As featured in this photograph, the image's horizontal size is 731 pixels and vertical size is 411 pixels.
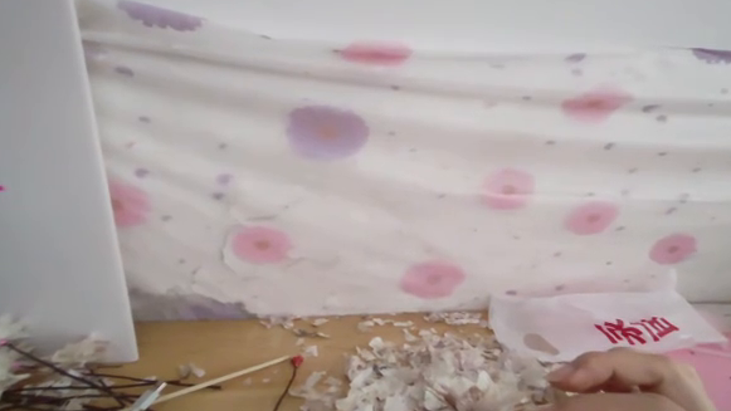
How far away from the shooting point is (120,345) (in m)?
0.503

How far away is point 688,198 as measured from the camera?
53.5cm

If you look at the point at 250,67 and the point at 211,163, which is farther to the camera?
the point at 211,163

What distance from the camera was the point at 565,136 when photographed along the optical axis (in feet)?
1.538

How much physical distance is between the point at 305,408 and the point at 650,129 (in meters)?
0.597

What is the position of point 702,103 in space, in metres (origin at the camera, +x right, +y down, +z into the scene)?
(0.420, -0.169, 0.458)

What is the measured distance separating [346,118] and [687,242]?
0.587 metres

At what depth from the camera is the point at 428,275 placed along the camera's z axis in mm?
584

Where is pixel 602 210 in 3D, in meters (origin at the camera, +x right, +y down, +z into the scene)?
(0.340, 0.009, 0.541)

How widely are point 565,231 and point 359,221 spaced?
0.995 feet

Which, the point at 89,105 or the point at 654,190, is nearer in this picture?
the point at 89,105

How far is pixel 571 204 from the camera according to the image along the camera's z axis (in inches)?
21.01

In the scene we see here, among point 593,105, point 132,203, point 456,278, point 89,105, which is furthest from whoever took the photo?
point 456,278

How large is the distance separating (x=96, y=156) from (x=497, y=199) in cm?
46.1

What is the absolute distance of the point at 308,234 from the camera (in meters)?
0.538

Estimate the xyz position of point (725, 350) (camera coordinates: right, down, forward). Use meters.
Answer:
(0.513, 0.274, 0.528)

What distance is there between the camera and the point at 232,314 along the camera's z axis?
0.596 metres

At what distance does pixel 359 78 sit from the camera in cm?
42.5

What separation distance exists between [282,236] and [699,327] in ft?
2.054

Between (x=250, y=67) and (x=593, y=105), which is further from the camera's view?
(x=593, y=105)

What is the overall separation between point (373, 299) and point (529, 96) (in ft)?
1.412

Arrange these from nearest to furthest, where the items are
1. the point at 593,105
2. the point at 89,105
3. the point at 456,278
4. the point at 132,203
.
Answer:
the point at 89,105, the point at 593,105, the point at 132,203, the point at 456,278

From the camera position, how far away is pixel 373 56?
1.349 ft
